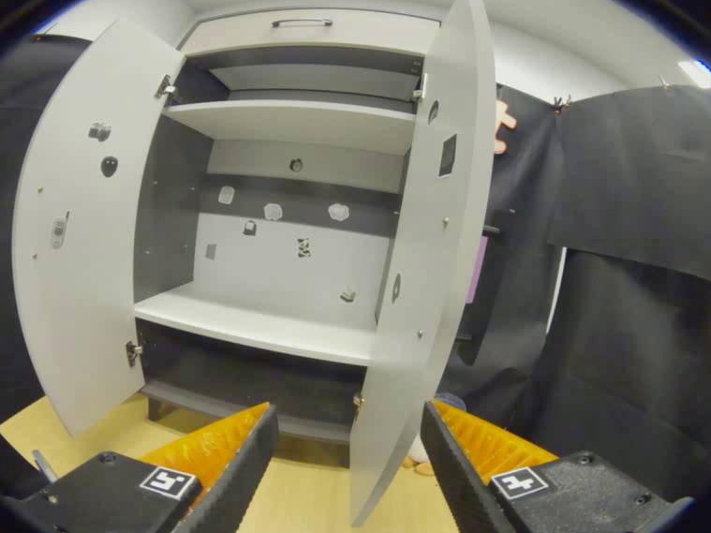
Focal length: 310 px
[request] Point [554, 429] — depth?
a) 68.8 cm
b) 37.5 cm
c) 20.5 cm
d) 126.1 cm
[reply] a)
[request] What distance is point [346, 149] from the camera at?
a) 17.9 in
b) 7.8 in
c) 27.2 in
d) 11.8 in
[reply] c)
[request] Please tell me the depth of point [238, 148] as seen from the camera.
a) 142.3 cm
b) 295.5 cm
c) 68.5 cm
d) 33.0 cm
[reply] c)
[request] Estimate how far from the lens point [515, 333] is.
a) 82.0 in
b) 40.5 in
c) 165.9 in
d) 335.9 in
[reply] b)
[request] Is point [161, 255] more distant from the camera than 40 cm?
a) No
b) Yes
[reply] b)
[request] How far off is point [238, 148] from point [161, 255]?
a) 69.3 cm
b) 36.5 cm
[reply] b)
